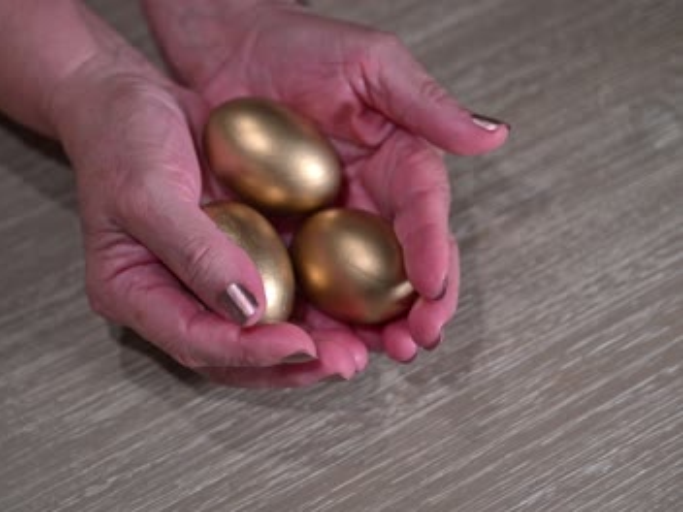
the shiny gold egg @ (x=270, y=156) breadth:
3.8 cm
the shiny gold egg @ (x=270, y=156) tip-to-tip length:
5.5 cm
